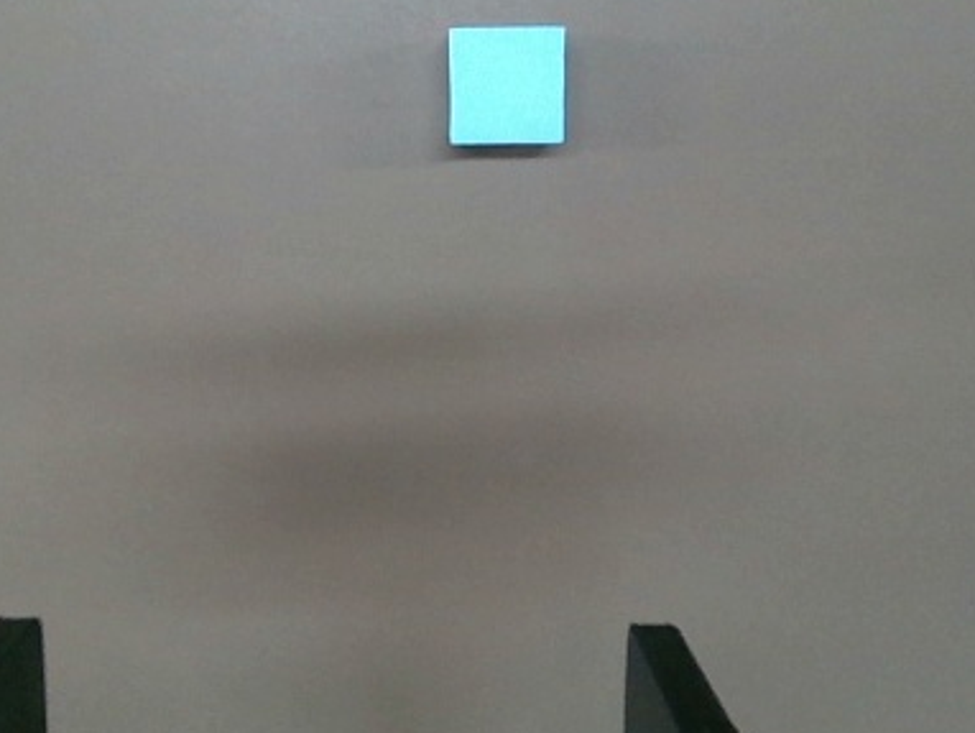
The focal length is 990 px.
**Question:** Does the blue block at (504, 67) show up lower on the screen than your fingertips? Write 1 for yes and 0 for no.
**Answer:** 0.

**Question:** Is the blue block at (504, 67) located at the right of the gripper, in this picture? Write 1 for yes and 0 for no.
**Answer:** 1

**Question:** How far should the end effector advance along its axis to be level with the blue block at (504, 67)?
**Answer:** 37cm.

